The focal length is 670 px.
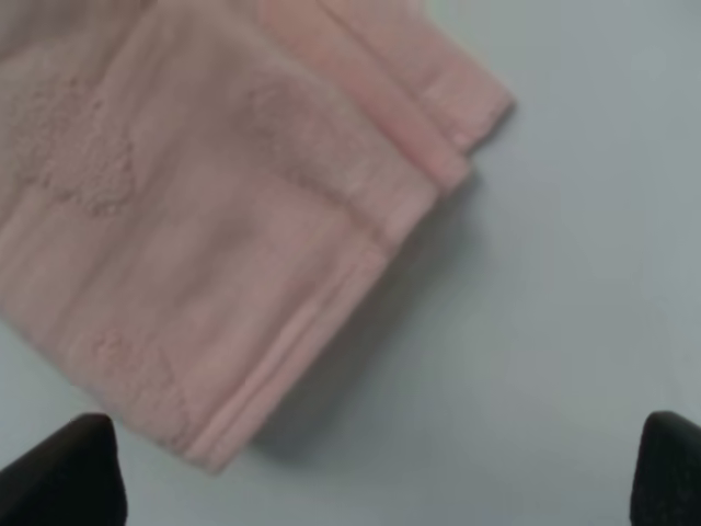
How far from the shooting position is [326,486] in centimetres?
21.5

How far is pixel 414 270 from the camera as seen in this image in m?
0.195

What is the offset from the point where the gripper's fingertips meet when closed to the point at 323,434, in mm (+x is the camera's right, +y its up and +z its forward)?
(-12, -24, 90)

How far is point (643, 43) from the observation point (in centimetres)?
17.8

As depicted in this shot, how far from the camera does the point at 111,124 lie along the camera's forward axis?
0.576ft

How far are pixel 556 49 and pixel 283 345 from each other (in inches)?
4.21

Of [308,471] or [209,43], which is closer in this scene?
[209,43]

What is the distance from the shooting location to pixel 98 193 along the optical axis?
18.0 centimetres

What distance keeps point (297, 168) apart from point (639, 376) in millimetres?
122

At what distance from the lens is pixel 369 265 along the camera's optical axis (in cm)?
17.2

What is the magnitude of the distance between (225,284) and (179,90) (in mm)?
51

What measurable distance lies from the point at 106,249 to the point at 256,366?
0.052 meters

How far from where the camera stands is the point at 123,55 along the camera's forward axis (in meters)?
0.171

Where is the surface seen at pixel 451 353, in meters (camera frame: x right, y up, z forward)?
(0.030, -0.027, 0.202)

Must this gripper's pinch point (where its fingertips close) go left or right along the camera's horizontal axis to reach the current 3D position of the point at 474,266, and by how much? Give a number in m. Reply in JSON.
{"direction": "right", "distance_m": 0.033}

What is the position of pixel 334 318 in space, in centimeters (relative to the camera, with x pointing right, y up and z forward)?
(-0.5, -1.4, 17.4)

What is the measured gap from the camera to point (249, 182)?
0.173 m

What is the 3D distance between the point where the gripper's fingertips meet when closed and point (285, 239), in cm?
6.8

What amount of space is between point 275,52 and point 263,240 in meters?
0.047

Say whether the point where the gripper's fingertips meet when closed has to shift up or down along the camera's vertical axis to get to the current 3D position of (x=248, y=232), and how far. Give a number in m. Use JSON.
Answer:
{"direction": "up", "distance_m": 0.038}

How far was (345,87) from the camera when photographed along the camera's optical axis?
0.584 feet

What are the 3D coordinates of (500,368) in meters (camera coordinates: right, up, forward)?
(0.045, -0.032, 0.203)

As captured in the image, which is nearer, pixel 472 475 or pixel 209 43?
pixel 209 43
